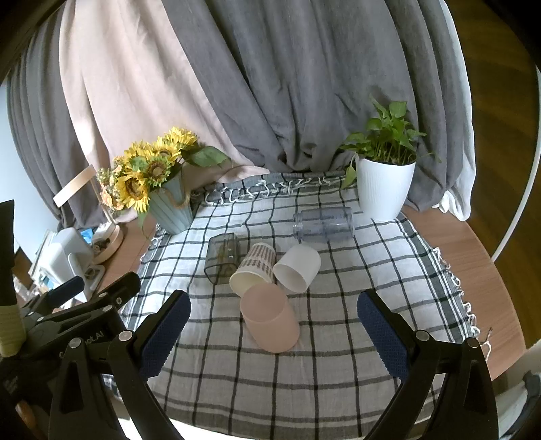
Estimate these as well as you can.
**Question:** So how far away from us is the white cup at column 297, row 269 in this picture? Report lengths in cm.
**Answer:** Around 31.5 cm

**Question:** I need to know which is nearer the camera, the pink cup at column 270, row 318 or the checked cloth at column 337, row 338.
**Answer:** The pink cup

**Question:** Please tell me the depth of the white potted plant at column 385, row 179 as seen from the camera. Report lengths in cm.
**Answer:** Around 36.3 cm

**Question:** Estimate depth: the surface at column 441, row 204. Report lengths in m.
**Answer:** Around 0.420 m

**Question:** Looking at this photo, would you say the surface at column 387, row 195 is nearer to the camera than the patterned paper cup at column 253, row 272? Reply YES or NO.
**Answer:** NO

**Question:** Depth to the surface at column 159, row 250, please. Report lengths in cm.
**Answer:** Around 50.2 cm

